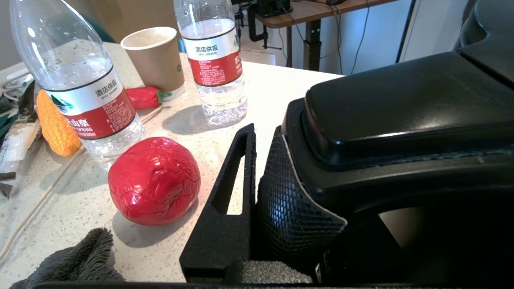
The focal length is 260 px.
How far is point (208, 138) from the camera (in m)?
0.348
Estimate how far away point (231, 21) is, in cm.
29.1
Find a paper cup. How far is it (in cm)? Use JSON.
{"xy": [150, 46], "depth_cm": 36.1}
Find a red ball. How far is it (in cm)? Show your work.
Pixel: (154, 173)
Edge pixels: (119, 209), (191, 154)
Size in pixels = sqrt((191 - 119)^2 + (209 - 154)^2) = 91 px
Actual size: about 7.7 cm
Depth = focal length * actual size / size in pixels = 260 * 7.7 / 91 = 22.0 cm
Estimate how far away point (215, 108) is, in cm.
34.6
